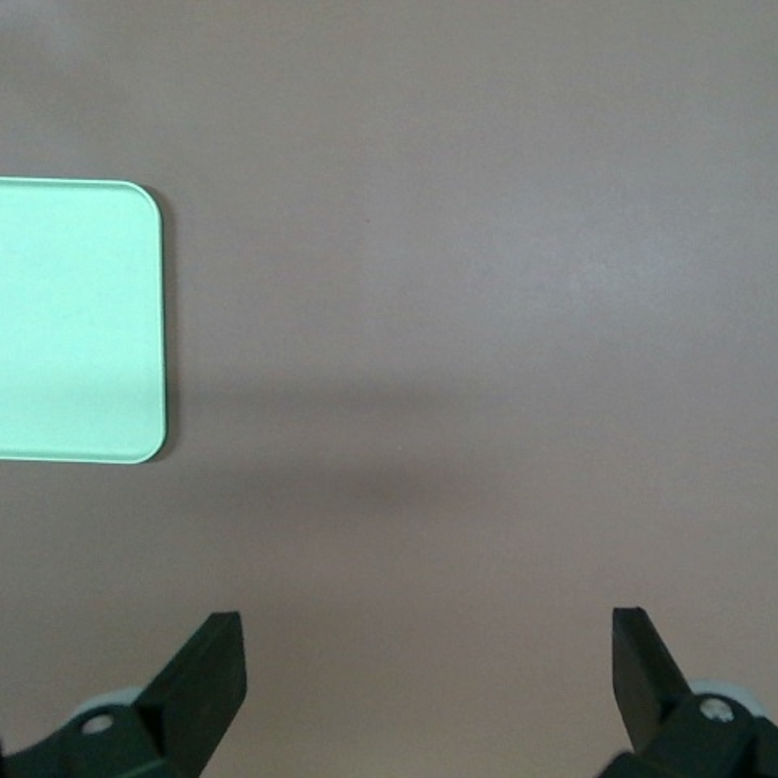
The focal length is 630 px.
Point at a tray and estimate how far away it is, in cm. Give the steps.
Position in the image: (54, 260)
Edges: (56, 180), (56, 459)
Apparent span = 459 - 180 = 279 px
Real span ≈ 26.6 cm
Distance = focal length * real span / apparent span = 630 * 26.6 / 279 = 60.1 cm
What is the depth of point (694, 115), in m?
0.566
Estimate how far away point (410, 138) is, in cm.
57.3
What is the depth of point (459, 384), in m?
0.600
